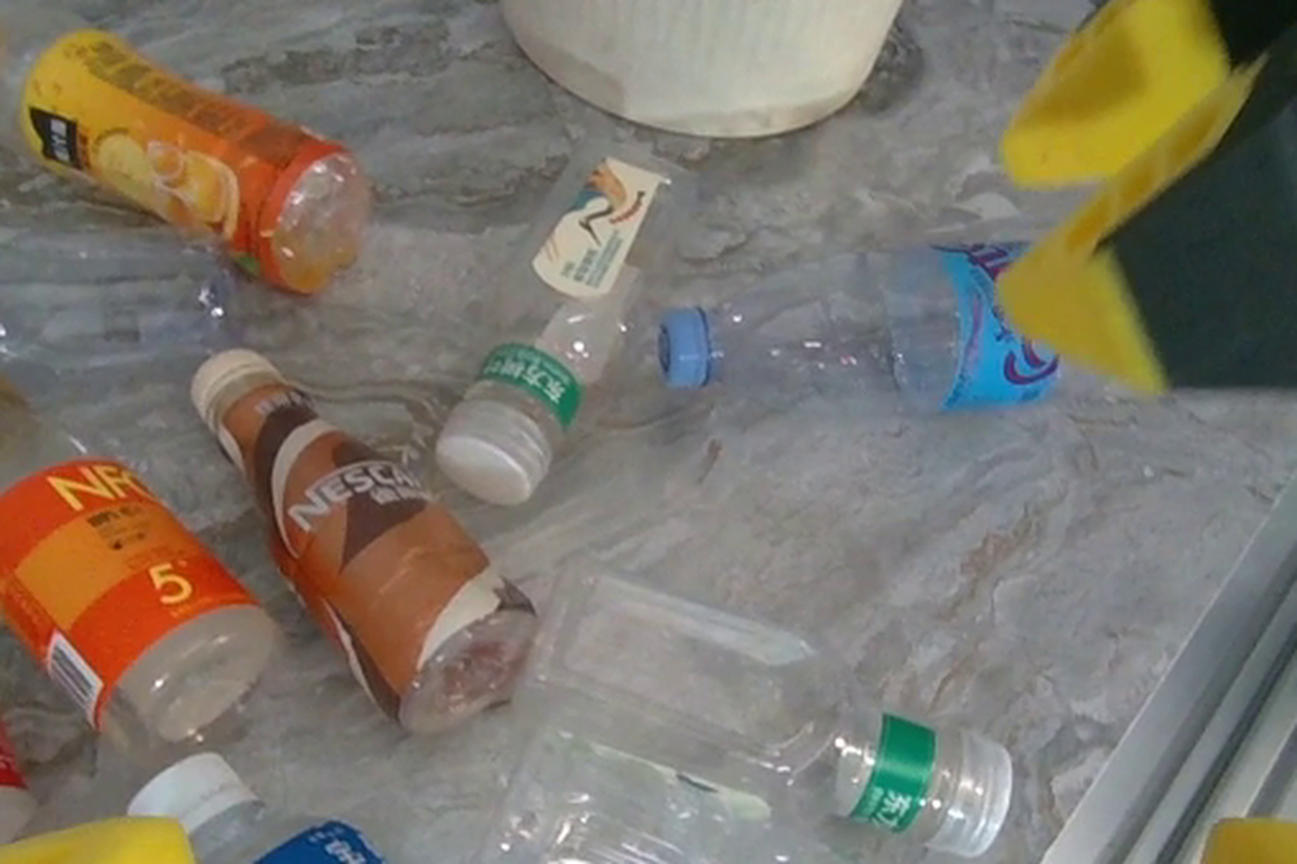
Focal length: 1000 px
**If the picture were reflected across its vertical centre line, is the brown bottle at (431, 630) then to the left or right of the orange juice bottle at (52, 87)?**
left

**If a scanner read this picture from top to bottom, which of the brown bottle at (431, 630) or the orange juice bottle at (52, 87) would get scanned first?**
the orange juice bottle

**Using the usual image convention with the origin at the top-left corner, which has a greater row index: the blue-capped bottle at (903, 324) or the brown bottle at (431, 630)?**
the brown bottle

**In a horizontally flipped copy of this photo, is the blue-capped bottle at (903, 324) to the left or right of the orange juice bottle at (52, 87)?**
left

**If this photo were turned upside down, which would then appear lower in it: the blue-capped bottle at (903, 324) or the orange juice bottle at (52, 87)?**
the orange juice bottle

